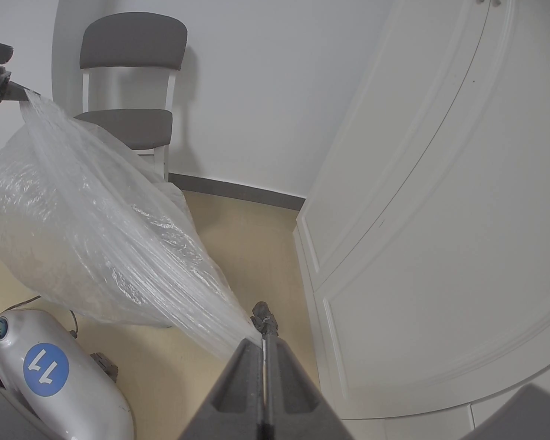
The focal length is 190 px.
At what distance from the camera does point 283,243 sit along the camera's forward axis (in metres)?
0.915

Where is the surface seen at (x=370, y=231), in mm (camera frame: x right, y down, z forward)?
(233, 24, 442)

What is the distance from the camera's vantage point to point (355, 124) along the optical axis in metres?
0.572

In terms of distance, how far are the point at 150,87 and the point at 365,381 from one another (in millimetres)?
1230

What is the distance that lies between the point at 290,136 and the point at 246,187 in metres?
0.353

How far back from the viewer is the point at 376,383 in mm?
287

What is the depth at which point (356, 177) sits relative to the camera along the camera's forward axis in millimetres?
535

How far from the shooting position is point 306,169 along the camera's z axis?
1.009 meters

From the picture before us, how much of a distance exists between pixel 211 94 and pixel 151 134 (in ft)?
1.471

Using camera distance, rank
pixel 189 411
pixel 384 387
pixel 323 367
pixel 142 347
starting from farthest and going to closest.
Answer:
pixel 323 367, pixel 142 347, pixel 189 411, pixel 384 387

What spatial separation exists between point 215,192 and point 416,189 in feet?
3.034

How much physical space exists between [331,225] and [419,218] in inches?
12.53

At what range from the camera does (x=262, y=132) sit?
0.858 meters

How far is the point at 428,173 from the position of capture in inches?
12.17

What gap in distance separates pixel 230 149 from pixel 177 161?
27.9 centimetres

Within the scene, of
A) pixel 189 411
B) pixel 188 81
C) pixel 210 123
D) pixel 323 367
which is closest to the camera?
pixel 189 411

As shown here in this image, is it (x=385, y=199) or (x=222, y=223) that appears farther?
(x=222, y=223)

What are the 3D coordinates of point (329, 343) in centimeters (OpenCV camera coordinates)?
(16.1, 34.6, 47.3)

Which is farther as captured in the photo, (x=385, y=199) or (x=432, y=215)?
(x=385, y=199)

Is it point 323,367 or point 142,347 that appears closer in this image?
point 142,347

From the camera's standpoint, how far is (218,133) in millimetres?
832

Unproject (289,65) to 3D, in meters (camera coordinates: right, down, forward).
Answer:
(0.066, -0.632, 0.675)

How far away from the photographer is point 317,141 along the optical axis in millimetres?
909
